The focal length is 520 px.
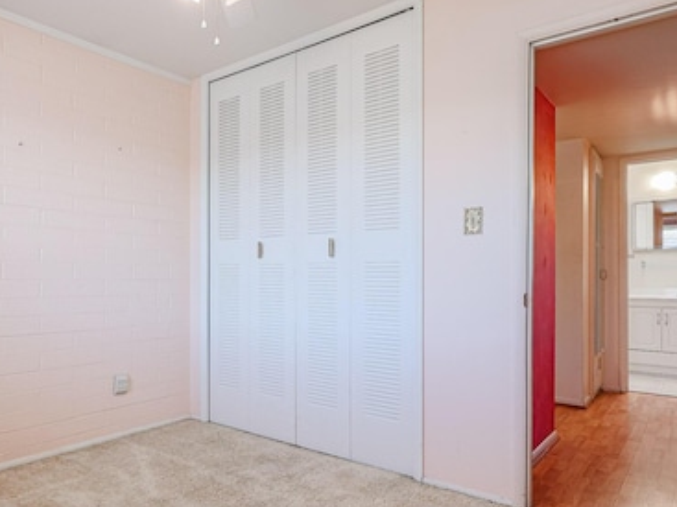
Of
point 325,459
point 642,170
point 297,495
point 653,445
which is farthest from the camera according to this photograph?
point 642,170

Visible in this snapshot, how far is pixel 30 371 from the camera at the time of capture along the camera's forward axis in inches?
107

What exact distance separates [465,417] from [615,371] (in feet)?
11.6

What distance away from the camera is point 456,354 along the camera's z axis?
271 cm

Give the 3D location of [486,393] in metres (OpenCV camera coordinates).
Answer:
(0.68, 0.68, 2.62)

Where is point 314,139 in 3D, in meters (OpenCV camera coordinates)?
(-0.17, -0.69, 3.26)

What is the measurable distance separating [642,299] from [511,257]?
5103mm

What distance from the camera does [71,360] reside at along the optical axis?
2.94 meters

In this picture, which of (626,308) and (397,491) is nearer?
(397,491)

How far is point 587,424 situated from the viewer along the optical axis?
427 centimetres

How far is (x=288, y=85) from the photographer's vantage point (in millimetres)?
3396

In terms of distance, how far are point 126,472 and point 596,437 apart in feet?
10.4

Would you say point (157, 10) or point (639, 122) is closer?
point (157, 10)

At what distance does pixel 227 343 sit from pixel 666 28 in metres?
3.03

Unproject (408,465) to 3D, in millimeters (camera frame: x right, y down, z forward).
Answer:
(355, 1139, 2836)

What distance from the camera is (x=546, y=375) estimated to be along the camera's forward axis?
3.63 meters

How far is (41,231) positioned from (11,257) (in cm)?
23

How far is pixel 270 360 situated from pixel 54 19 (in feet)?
7.93

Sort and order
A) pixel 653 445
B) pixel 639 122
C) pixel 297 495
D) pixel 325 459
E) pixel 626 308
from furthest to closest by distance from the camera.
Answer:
pixel 626 308
pixel 639 122
pixel 653 445
pixel 325 459
pixel 297 495

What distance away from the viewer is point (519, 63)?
264cm

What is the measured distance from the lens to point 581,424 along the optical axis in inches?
168

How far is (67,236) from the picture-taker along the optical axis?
9.71ft

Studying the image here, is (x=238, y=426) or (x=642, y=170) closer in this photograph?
(x=238, y=426)
